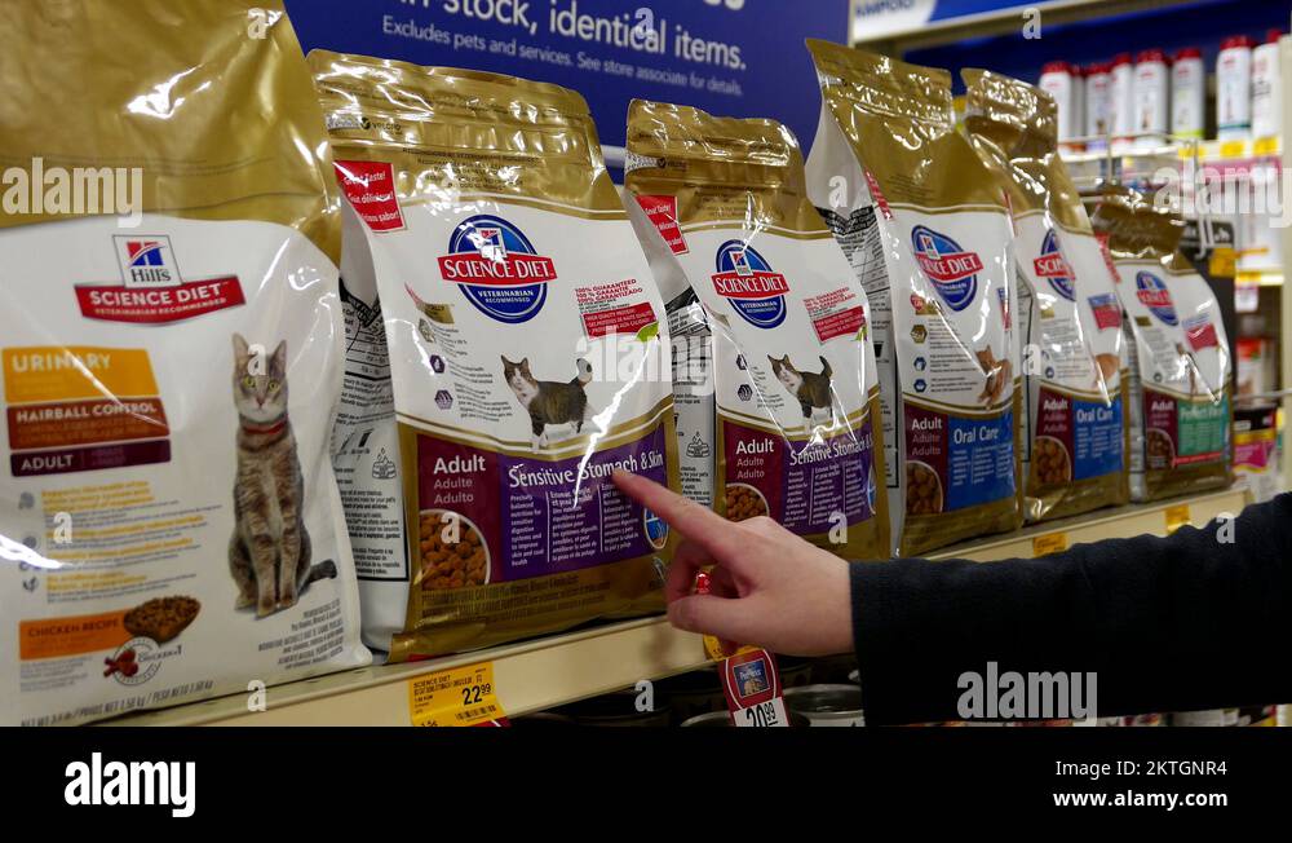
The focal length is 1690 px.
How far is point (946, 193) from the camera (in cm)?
137.3
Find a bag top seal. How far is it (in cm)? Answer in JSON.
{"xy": [450, 107], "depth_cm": 107.1}
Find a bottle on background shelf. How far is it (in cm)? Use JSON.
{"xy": [1266, 88], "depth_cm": 290.1}
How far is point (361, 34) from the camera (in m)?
1.28
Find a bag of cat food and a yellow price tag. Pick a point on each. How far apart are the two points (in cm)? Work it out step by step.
Bag of cat food: at (491, 362), depth ≈ 101.9 cm
Yellow price tag: at (455, 697), depth ≈ 97.1 cm
Difference in the image plane ≈ 19.4 cm
Depth difference = 101.9 − 97.1 = 4.8 cm
Total distance = √(difference in the image plane² + depth difference²) = √(19.4² + 4.8²) = 20.0 cm
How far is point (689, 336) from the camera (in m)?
1.14
